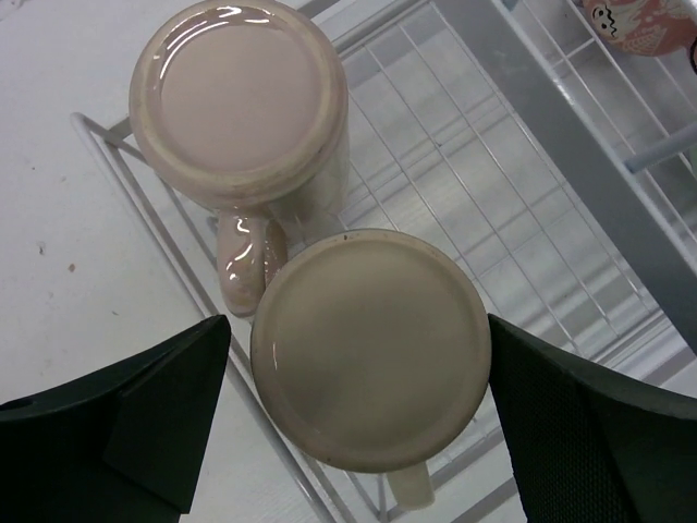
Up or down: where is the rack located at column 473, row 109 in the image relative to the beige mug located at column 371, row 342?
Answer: Up
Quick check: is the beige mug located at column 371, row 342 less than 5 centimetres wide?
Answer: No
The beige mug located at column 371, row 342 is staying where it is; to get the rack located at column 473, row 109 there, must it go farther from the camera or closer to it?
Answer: Closer
